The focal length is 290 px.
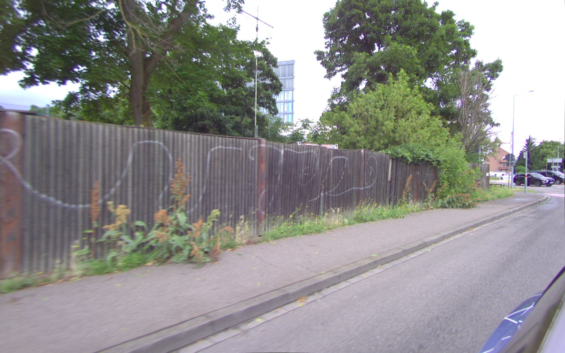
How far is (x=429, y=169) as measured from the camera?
12.5 m

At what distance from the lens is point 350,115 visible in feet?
59.5

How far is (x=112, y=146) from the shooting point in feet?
14.5

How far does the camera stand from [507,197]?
17.2m

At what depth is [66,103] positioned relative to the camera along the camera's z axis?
12.0 m

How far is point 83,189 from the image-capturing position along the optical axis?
4.17 m

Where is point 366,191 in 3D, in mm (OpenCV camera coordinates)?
(2723, 558, 9106)

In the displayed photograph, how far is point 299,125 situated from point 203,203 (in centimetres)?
2039

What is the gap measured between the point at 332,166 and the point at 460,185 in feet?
27.1

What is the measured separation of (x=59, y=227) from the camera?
13.1 feet

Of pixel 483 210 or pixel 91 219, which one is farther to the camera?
pixel 483 210

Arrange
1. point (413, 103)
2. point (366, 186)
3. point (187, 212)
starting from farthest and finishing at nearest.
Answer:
point (413, 103) > point (366, 186) > point (187, 212)

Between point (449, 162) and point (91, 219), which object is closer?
point (91, 219)

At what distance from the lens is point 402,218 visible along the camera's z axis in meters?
8.68

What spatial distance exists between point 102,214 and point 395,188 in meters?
9.20

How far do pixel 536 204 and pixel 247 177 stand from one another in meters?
16.5

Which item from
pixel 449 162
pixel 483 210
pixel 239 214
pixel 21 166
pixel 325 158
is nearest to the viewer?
pixel 21 166

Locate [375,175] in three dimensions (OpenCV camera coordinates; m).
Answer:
(3.15, 0.07, 9.48)

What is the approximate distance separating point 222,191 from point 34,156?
2.85 metres

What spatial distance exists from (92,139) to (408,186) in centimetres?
986

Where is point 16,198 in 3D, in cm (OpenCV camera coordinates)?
(-330, 31, 367)

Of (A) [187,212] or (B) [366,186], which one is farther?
(B) [366,186]

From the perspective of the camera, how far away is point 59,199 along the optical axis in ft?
13.1
